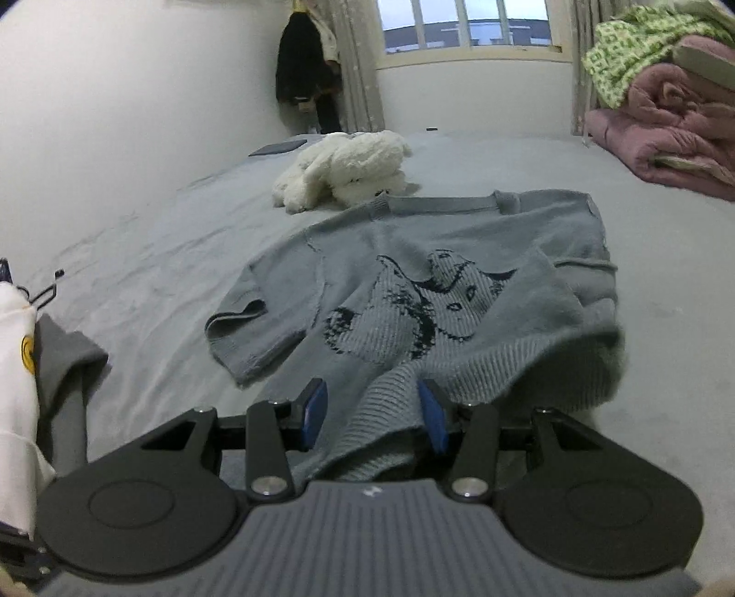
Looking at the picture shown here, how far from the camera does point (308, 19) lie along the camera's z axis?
1.735 meters

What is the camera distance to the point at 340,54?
190.1 centimetres

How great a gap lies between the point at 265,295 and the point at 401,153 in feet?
1.061

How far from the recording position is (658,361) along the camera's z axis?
0.583 feet

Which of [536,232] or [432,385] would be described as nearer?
[432,385]

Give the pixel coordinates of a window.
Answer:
[468, 23]

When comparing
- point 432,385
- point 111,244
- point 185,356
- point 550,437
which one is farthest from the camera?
point 111,244

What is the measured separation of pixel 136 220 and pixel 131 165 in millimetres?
839

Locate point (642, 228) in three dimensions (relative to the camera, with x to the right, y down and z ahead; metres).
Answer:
(0.371, -0.104, 0.348)

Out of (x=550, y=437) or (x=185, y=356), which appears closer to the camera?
(x=550, y=437)

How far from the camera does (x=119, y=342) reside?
0.296 meters

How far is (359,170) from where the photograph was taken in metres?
0.475

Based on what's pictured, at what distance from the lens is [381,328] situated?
0.223m

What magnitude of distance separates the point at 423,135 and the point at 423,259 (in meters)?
1.023

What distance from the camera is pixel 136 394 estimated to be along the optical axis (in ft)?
0.751

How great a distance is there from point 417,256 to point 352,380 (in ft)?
0.584

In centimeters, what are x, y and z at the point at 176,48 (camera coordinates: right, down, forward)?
(-110.9, -146.1, 129.0)

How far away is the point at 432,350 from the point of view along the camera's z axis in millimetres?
226
